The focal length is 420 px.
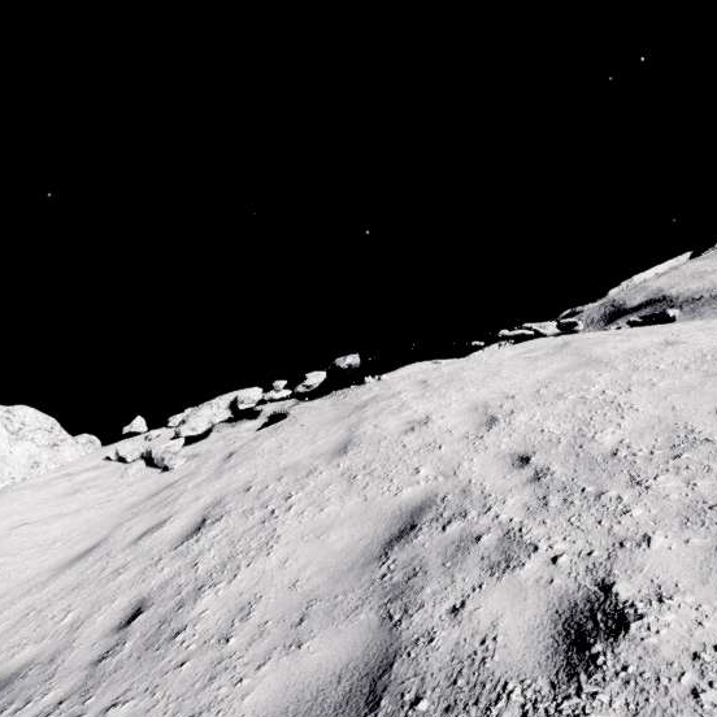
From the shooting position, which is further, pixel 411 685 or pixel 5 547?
pixel 5 547

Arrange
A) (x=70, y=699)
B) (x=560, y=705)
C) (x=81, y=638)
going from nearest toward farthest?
(x=560, y=705) → (x=70, y=699) → (x=81, y=638)

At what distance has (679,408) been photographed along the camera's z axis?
3.95 m

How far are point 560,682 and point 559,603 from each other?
498 millimetres

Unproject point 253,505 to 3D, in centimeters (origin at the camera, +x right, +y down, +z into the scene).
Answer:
(-135, 195, 546)

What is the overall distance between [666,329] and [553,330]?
306cm

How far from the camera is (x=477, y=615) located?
7.52 ft

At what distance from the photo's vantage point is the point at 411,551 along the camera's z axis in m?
3.35

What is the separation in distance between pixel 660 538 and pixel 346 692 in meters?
1.97

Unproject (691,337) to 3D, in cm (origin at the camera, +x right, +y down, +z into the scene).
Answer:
(552, -33, 660)

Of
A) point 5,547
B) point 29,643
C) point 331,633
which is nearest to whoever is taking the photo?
point 331,633

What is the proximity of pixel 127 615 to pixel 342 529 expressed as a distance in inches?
88.8

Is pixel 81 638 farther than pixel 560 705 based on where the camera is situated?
Yes

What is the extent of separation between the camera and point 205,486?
23.0 ft

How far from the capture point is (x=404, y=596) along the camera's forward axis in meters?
2.76

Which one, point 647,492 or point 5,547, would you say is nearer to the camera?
point 647,492

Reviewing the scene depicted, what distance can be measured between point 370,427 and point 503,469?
280 cm

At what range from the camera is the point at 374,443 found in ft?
19.4

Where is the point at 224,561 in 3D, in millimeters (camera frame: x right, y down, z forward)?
(-1403, 2161, 4391)

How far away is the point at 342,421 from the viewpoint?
7.50 m

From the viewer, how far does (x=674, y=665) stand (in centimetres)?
156

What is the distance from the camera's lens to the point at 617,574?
7.10ft

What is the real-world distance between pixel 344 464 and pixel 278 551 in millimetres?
1650
